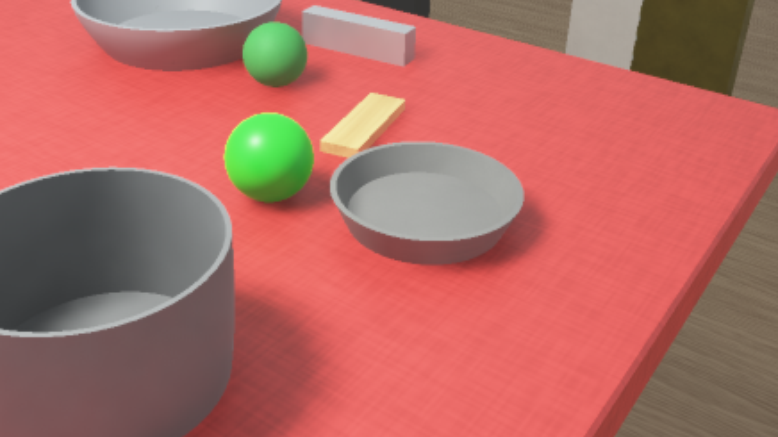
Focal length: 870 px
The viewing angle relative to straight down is 57°.
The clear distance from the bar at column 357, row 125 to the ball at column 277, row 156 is 1.3 inches.
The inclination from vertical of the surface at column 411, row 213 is 90°.
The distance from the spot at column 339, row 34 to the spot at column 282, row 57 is 3.2 inches.
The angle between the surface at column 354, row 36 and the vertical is 0°.
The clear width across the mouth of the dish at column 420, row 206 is 3.3 inches.
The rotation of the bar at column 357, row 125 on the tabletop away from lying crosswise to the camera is 68°.
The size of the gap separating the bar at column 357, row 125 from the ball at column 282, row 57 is 1.8 inches.
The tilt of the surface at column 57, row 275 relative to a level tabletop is 85°.
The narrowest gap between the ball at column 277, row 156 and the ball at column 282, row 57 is 3.7 inches.
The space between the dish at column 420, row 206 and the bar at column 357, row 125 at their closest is 0.9 inches.
